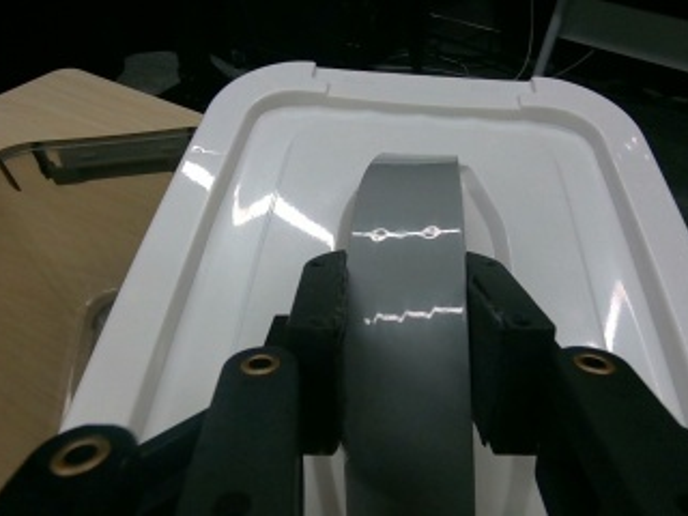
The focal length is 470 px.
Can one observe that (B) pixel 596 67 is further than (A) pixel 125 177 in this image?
Yes

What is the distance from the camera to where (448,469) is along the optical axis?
8.3 cm

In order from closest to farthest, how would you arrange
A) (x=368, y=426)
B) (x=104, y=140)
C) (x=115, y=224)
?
(x=368, y=426), (x=104, y=140), (x=115, y=224)

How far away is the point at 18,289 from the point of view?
0.305 m

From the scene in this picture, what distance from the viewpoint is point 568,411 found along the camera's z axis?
0.064m

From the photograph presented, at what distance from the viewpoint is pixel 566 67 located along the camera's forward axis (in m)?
1.832

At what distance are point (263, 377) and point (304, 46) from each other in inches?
72.70

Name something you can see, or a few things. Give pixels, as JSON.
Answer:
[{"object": "grey strip", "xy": [405, 355]}, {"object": "grey handle", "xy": [405, 267]}]

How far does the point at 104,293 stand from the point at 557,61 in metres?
1.993

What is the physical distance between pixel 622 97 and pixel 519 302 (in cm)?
223.8

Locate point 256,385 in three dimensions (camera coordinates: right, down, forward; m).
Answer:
(-0.012, 0.018, 0.066)

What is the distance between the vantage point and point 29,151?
0.285 metres

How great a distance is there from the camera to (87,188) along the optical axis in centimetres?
31.4

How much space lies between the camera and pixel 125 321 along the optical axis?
0.128 m

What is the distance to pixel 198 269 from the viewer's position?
15.6 centimetres

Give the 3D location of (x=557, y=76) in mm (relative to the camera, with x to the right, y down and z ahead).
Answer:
(874, -741, 1871)

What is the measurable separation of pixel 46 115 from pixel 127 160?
33.1 centimetres

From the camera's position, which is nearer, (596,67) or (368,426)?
(368,426)
